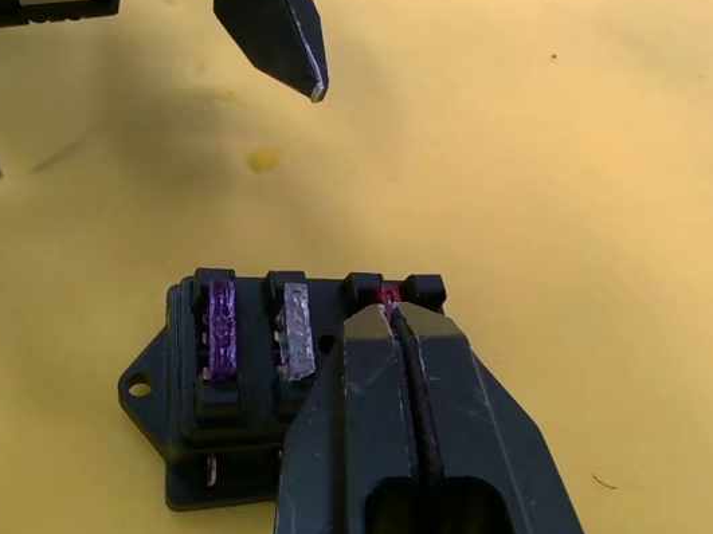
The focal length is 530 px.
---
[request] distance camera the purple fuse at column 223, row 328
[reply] Roughly 4.2 inches from the viewpoint.
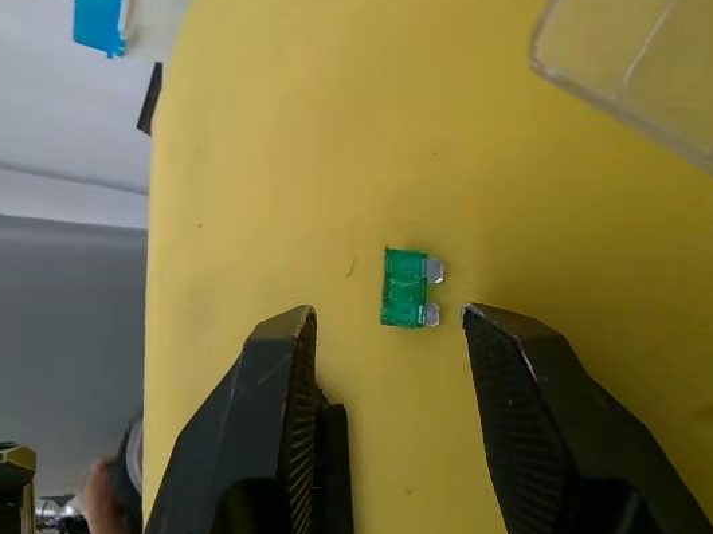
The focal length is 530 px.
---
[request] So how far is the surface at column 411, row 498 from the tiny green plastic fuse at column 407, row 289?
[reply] The distance is about 1.7 inches.
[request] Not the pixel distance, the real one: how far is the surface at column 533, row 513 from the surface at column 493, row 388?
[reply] ~0.8 inches
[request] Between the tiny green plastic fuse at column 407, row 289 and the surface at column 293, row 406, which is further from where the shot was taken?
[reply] Farther: the tiny green plastic fuse at column 407, row 289
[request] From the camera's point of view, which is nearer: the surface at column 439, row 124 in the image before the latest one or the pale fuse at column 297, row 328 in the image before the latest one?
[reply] It looks like the pale fuse at column 297, row 328 in the image before the latest one is nearer.
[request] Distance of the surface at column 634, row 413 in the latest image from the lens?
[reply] 2.8 inches, roughly.
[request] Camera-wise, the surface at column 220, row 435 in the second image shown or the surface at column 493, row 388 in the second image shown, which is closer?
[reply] the surface at column 220, row 435 in the second image shown
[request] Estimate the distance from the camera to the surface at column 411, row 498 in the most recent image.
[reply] Approximately 4.3 inches.
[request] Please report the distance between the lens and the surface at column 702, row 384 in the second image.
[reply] 2.7 inches or so.
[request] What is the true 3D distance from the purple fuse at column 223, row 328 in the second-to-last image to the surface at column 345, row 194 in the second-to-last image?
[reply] Around 2.7 inches.
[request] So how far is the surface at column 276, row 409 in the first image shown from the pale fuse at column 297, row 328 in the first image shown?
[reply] Estimated: 0.6 inches.
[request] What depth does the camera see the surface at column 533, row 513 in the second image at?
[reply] 2.8 inches.
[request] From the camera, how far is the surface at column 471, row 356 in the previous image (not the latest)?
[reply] It's 2.9 inches away.
